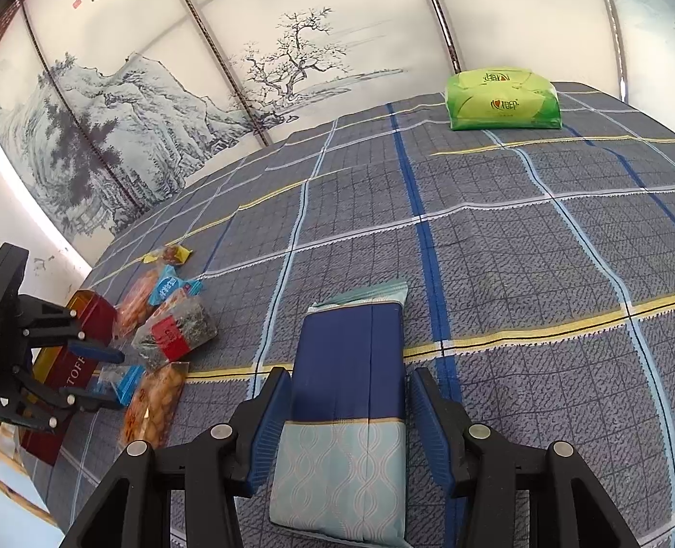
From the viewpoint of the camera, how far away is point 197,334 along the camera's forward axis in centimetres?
17.7

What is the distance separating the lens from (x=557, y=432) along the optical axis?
0.258 feet

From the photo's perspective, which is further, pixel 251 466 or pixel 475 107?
pixel 475 107

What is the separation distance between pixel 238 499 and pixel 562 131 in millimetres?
418

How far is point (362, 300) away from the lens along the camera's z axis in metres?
0.15

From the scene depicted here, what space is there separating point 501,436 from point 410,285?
10.5 centimetres

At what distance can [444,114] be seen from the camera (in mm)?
353

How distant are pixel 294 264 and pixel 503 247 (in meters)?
0.14

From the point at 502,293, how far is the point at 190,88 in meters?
0.80

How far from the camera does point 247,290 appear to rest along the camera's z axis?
221mm

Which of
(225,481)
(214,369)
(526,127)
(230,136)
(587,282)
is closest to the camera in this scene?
(225,481)

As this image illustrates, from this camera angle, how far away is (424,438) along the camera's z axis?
0.09 meters

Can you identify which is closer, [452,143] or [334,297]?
[334,297]

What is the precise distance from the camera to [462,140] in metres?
0.27

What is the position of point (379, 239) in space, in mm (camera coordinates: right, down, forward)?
(29, -24, 204)

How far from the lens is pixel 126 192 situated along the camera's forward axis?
75.6 cm

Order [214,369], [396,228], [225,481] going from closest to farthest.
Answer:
[225,481]
[214,369]
[396,228]

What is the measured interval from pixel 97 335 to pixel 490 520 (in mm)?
388

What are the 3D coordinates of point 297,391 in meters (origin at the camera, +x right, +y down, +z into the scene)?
(-0.018, 0.052, 0.123)

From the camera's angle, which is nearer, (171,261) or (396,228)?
(396,228)

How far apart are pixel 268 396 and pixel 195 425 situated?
9.5 centimetres

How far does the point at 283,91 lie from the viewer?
0.59 meters

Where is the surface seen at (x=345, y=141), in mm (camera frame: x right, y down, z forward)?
(11, -187, 390)
